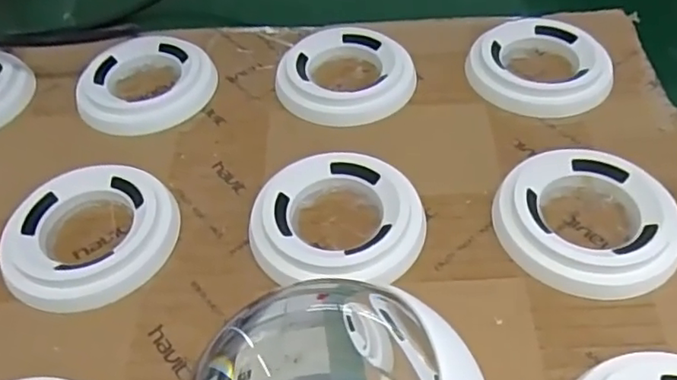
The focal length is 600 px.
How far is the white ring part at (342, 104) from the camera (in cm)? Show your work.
Endpoints: (275, 76), (417, 76)
Physical size ≈ 7.4 cm
Size in the image = 417 - 275 = 142 px
Depth = focal length × physical size / size in the image = 600 × 7.4 / 142 = 31.3 cm
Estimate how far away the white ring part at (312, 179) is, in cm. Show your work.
Endpoints: (249, 220), (427, 221)
Physical size ≈ 7.5 cm
Size in the image = √((427 - 249)² + (221 - 220)²) = 178 px
Depth = focal length × physical size / size in the image = 600 × 7.5 / 178 = 25.3 cm
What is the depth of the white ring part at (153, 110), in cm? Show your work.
Endpoints: (76, 84), (218, 83)
Physical size ≈ 7.6 cm
Size in the image = √((218 - 76)² + (84 - 83)²) = 142 px
Depth = focal length × physical size / size in the image = 600 × 7.6 / 142 = 32.1 cm
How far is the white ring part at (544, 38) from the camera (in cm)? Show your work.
Endpoints: (464, 69), (613, 69)
Physical size ≈ 7.8 cm
Size in the image = 613 - 464 = 149 px
Depth = focal length × physical size / size in the image = 600 × 7.8 / 149 = 31.4 cm
